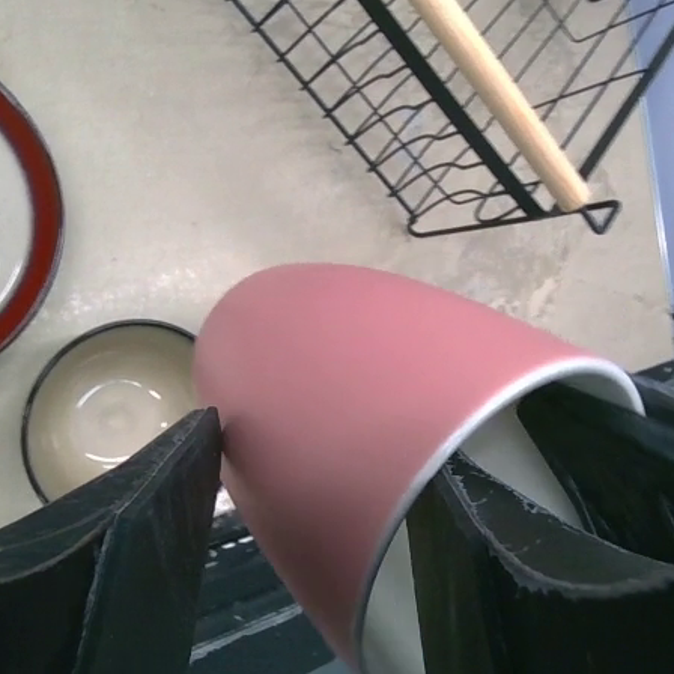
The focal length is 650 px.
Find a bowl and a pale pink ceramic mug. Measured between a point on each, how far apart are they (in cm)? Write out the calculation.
Bowl: pixel (110, 396), depth ≈ 41.9 cm
Pale pink ceramic mug: pixel (363, 372), depth ≈ 12.7 cm
Gap in the image plane ≈ 15.9 cm
Depth gap = 41.9 - 12.7 = 29.2 cm
Distance = √(gap in the image plane² + depth gap²) = √(15.9² + 29.2²) = 33.2 cm
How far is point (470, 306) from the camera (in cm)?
14.4
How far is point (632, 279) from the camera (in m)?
0.722
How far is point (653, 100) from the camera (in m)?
0.803
